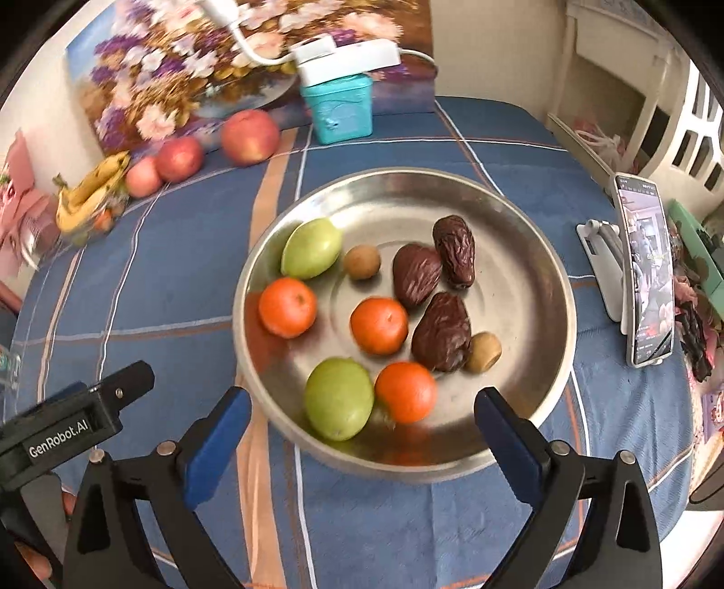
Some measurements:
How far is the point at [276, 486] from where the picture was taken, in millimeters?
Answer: about 144 millimeters
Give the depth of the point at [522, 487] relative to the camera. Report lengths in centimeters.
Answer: about 6.0 centimeters
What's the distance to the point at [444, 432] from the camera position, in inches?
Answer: about 5.8 inches
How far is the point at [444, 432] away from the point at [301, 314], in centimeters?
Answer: about 11.2 centimeters
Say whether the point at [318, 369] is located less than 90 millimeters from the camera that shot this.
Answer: nope
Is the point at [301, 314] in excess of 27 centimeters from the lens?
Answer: nope
